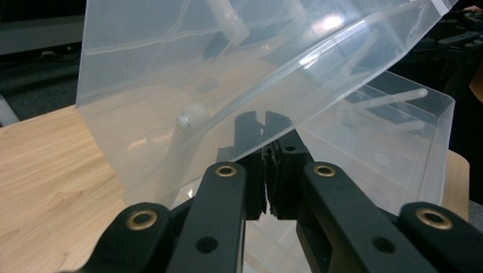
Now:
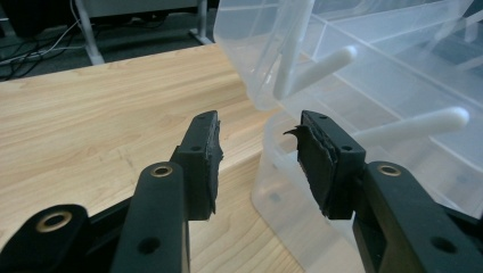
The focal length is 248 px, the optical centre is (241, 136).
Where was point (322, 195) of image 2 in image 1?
on the gripper
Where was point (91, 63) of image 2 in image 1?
out of view
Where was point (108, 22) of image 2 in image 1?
[11, 59]
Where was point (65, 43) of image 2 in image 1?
out of view
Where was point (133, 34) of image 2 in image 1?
[46, 70]
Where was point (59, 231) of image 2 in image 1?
on the gripper
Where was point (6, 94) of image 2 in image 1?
out of view
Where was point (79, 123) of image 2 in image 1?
out of view
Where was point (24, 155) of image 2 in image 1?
out of view
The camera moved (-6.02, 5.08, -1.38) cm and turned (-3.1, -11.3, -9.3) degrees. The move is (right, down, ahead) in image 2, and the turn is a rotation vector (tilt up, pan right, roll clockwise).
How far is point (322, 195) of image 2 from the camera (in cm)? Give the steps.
Same point in image 1: it moves with the camera, so can't triangulate
Depth by eye ≈ 8.8 cm
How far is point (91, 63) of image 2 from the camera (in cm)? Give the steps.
Same point in image 1: out of view, so can't triangulate
Depth by eye ≈ 150.7 cm
